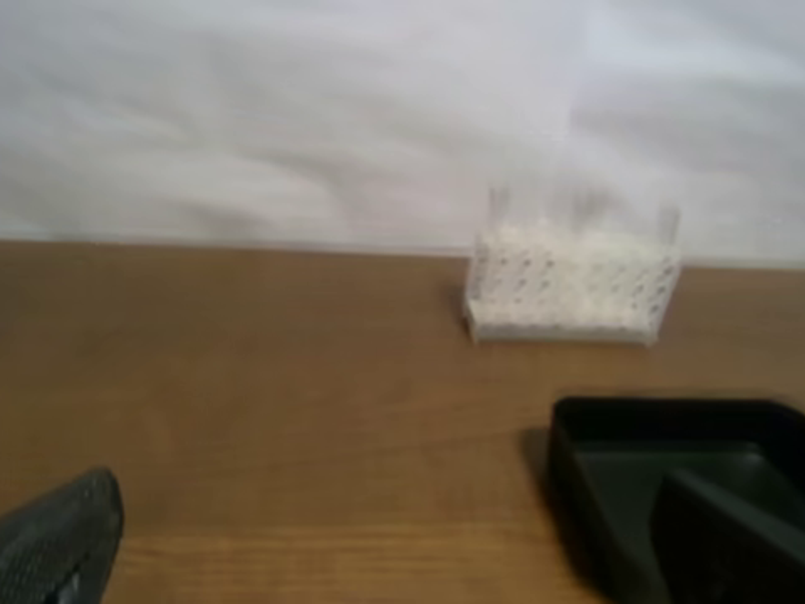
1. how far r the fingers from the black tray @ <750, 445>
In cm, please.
Right now, the black tray @ <750, 445> is 39.1 centimeters from the gripper tips.
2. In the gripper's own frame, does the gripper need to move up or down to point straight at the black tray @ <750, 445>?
In the end effector's frame, the vertical direction toward the black tray @ <750, 445> is down.
